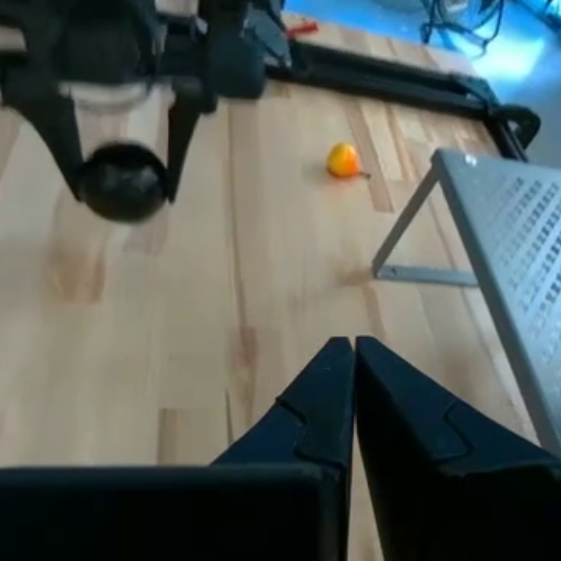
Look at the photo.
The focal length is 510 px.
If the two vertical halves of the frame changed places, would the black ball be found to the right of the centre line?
yes
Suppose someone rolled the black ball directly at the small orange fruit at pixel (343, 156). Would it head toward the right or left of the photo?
right
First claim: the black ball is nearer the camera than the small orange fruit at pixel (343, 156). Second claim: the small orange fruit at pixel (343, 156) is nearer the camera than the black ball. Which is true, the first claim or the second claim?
the first claim
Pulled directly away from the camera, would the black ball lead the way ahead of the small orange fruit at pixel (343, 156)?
no
